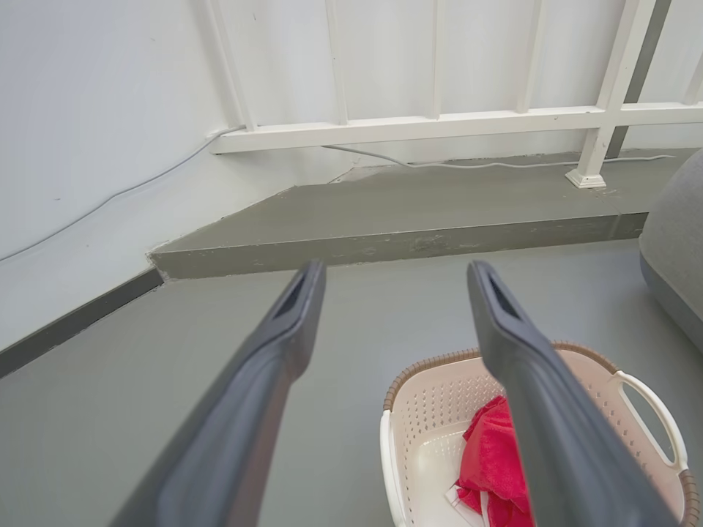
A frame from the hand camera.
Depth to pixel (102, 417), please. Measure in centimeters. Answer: Somewhere near 58.8 cm.
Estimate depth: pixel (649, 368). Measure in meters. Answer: It's about 0.529 m away.
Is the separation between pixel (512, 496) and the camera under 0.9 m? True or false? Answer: True
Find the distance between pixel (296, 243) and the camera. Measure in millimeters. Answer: That's 766 mm.
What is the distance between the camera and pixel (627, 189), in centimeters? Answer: Looks like 79.9 cm.
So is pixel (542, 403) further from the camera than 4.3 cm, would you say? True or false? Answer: True
